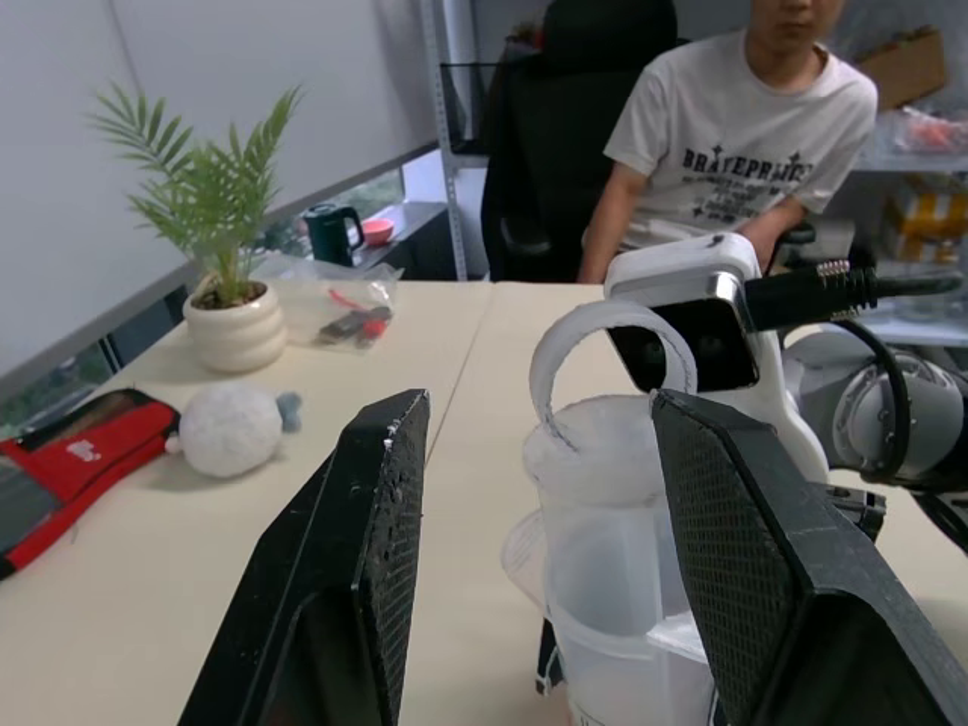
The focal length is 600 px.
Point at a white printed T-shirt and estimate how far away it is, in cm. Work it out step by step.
Position in the image: (741, 138)
Edge pixels: (608, 155), (876, 103)
Apparent size = √((876 - 608)² + (155 - 103)²) = 273 px
Physical size ≈ 47.2 cm
Depth = focal length × physical size / apparent size = 600 × 47.2 / 273 = 103.7 cm
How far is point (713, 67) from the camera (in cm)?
103.7
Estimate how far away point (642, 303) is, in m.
0.187
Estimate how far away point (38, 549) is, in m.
0.418
